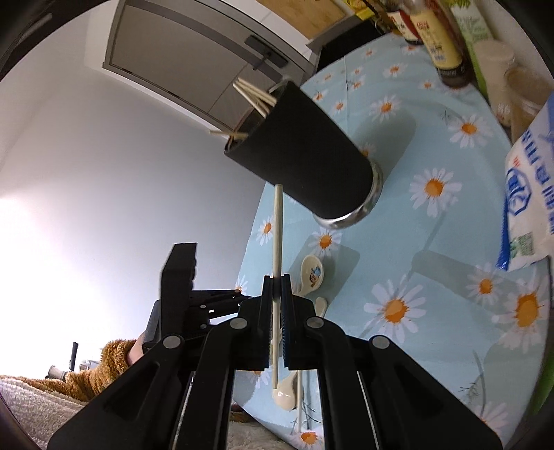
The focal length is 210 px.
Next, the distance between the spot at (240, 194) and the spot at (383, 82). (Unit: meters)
1.470 meters
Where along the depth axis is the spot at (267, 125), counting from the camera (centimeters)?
16.5 centimeters
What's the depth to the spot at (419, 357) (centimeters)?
12.6 centimeters
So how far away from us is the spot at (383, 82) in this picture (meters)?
0.299 meters
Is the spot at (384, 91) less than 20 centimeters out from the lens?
no
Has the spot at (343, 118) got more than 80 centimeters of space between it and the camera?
no
